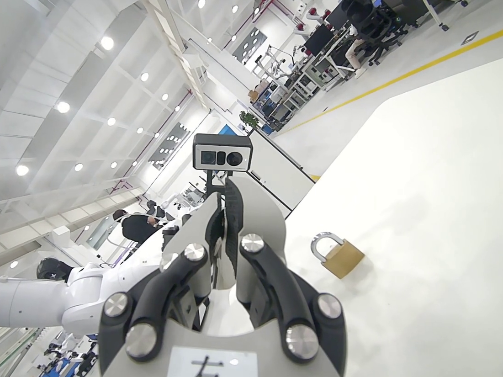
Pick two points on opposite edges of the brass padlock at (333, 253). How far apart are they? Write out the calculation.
Actual span ≈ 4.2 cm
Opposite edges: (324, 266), (344, 240)
Span in pixels = √((344 − 324)² + (266 − 240)²) = 33 px
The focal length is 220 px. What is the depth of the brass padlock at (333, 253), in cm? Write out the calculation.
Distance from the camera = focal length × actual span / span in pixels = 220 × 4.2 / 33 = 28.0 cm
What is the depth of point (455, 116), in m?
0.279
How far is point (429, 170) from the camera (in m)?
0.266
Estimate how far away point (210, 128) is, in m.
6.384
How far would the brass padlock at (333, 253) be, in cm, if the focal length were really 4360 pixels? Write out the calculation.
Distance from the camera = focal length × actual span / span in pixels = 4360 × 4.2 / 33 = 554.9 cm
